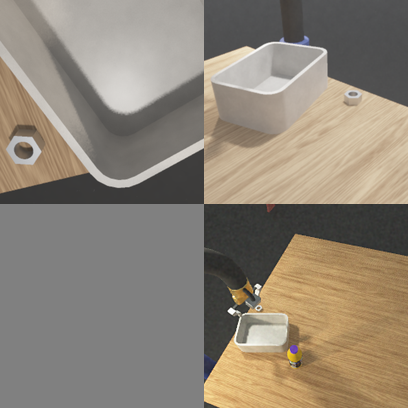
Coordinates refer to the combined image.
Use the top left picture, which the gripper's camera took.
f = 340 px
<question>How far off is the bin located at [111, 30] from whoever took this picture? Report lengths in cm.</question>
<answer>Roughly 32.5 centimeters</answer>
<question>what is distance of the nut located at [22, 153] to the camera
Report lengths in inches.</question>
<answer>Roughly 14.8 inches</answer>
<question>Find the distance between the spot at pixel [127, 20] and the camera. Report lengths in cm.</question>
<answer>Roughly 32.1 centimeters</answer>
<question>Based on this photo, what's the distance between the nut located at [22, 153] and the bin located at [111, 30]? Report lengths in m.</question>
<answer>Roughly 0.163 meters</answer>
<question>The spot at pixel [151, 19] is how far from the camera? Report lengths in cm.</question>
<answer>Roughly 31.8 centimeters</answer>
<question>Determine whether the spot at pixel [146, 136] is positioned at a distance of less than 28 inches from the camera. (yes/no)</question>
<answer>Yes</answer>
